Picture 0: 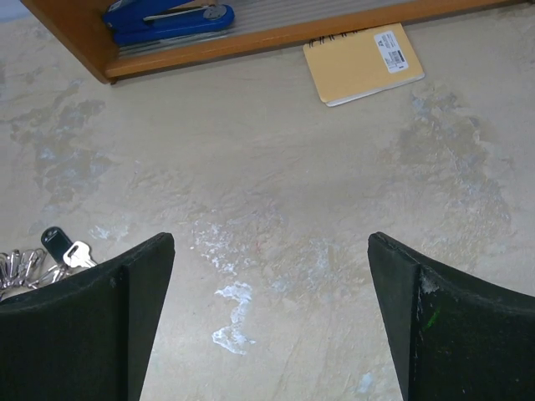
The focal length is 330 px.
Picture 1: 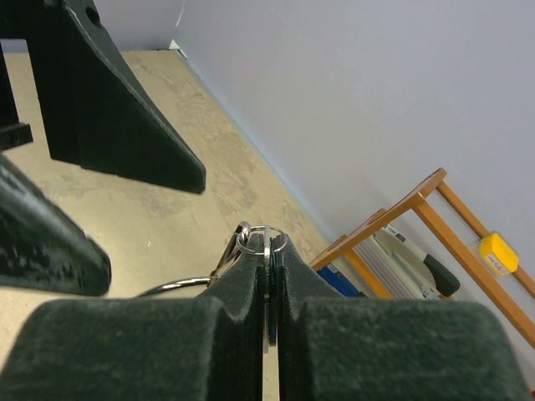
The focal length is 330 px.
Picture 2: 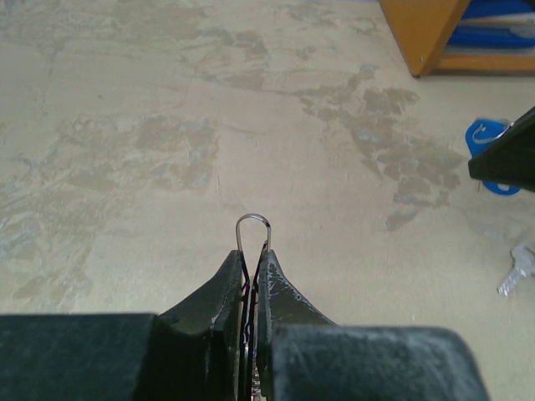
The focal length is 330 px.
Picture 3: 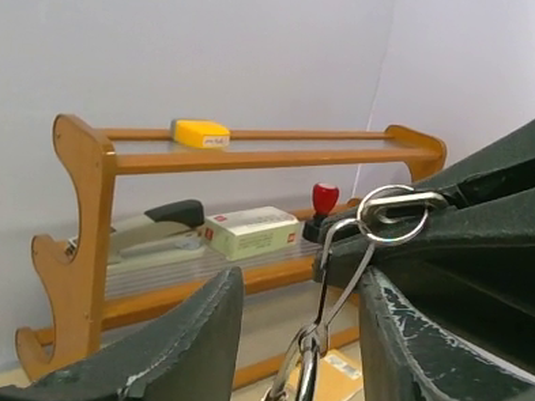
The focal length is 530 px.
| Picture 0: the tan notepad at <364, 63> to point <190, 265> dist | 0.267 m |
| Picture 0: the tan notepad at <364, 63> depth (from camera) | 0.337 m |
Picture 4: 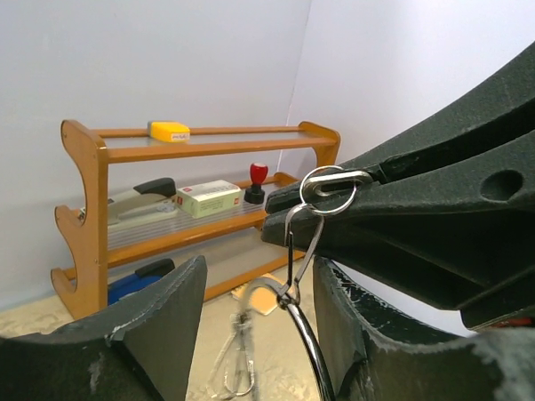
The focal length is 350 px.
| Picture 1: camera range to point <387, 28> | 0.528 m |
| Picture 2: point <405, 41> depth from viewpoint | 0.364 m |
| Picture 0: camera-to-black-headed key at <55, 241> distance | 0.336 m |
